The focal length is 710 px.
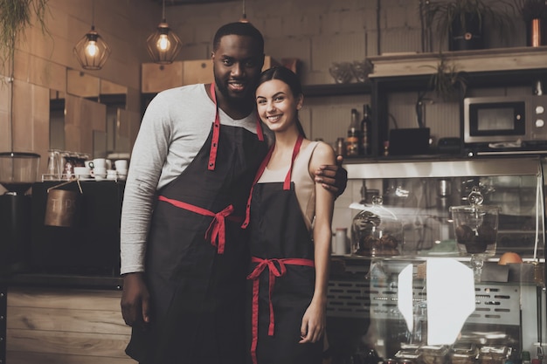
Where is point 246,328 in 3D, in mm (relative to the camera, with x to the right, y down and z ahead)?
(-85, 470, 2283)

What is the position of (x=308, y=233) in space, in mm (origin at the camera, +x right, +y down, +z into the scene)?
(108, 162, 2236)

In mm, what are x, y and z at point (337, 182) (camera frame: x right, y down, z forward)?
(198, 0, 2205)

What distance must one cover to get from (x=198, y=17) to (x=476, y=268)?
13.1 feet

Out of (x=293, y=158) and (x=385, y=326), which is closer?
(x=293, y=158)

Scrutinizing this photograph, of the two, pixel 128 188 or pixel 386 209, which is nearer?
pixel 128 188

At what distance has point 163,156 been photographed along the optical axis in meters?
2.29

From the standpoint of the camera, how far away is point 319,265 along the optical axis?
218 centimetres

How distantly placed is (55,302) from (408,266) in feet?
5.27

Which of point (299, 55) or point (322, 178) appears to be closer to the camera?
point (322, 178)

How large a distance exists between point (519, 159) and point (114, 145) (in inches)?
122

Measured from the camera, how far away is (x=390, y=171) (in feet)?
12.2

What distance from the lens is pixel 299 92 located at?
7.59 feet

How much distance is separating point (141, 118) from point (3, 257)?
236 cm

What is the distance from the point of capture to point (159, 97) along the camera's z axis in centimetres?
232

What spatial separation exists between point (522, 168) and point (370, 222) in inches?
24.8

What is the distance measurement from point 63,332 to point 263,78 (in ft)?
5.34

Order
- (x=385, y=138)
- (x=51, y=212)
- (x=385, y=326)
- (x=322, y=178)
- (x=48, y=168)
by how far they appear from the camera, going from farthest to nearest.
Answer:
(x=385, y=138), (x=48, y=168), (x=51, y=212), (x=385, y=326), (x=322, y=178)

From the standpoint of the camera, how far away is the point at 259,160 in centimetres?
236

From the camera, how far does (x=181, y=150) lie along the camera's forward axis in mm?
2301

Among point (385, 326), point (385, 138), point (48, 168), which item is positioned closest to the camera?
point (385, 326)

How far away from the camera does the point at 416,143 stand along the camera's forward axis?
487 centimetres

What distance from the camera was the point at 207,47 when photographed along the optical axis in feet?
19.3
